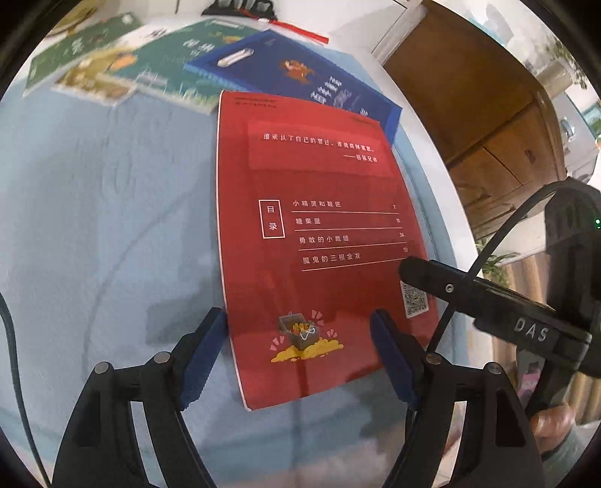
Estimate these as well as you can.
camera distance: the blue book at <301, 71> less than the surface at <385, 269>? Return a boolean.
False
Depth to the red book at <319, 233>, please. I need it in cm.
About 14.8 cm.
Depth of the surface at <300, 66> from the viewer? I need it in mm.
About 209 mm.
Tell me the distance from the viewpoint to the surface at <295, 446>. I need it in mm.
About 107 mm.
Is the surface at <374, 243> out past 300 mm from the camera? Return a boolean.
False
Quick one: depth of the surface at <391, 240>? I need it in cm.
About 16.9 cm.
